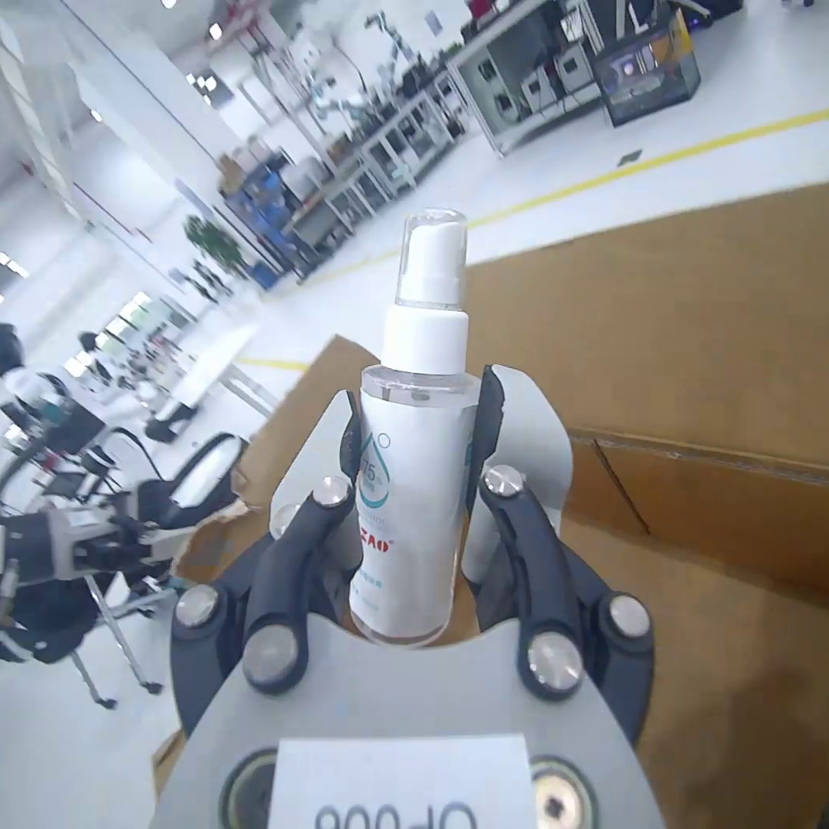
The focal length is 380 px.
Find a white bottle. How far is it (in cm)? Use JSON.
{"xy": [420, 398], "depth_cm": 10.9}
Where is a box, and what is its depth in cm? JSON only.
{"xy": [737, 370], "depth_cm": 16.1}
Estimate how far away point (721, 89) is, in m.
1.787
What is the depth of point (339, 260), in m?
4.714
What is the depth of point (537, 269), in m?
0.214
